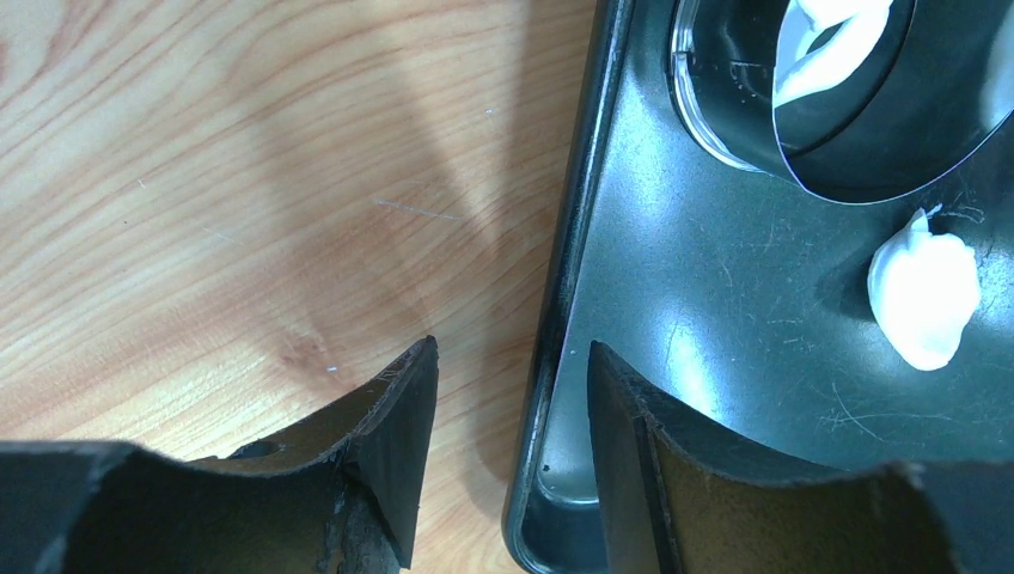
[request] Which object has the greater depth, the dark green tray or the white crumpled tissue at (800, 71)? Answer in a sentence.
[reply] I think the dark green tray.
